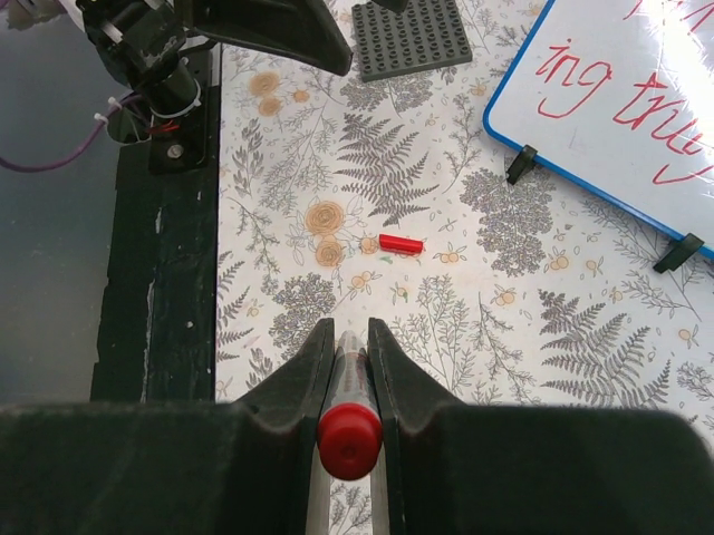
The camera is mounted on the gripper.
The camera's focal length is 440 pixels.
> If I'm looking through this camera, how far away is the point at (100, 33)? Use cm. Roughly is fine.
Approximately 41 cm
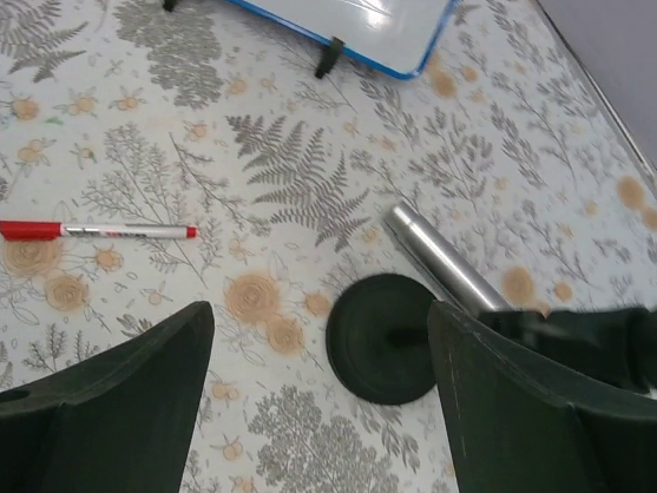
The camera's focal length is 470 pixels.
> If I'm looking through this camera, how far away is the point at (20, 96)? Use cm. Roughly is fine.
Approximately 37 cm
